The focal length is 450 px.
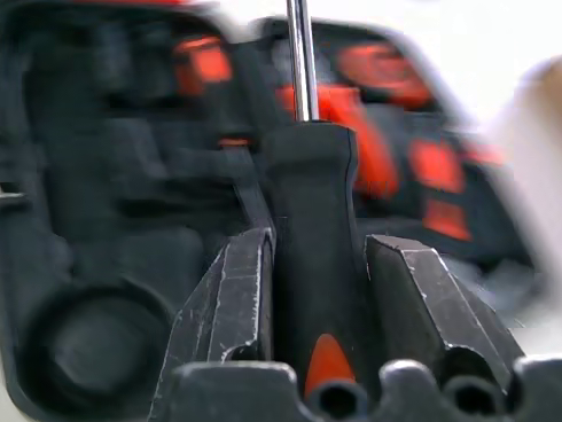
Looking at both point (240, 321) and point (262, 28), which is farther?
point (262, 28)

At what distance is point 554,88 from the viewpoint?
409 mm

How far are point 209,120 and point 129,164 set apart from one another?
2.12 inches

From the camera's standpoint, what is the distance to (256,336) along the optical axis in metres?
0.059

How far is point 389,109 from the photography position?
0.953 feet

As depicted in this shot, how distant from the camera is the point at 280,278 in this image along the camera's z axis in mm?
89

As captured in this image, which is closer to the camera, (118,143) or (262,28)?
(118,143)

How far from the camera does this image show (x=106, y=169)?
212 mm

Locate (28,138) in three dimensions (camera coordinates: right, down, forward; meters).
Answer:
(-0.114, -0.033, 0.206)

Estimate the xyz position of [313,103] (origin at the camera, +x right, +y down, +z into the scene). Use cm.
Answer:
(0.8, -2.5, 10.7)

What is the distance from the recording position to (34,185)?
0.190m

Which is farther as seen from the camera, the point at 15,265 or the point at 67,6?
the point at 67,6

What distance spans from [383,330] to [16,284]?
0.143 metres

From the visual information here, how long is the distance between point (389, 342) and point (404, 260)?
15 mm

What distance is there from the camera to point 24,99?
0.720ft

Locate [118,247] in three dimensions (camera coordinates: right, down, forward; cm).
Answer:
(-6.8, 1.5, 18.9)

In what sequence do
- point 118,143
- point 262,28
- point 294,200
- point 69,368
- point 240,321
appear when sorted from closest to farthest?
1. point 240,321
2. point 294,200
3. point 69,368
4. point 118,143
5. point 262,28

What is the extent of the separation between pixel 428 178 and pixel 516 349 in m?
0.208

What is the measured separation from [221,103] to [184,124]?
27 mm

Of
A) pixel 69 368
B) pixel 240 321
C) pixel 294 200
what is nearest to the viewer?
pixel 240 321

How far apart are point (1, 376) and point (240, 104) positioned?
176 mm

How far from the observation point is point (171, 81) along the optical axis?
0.258 metres

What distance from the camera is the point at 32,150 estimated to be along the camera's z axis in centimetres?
20.2
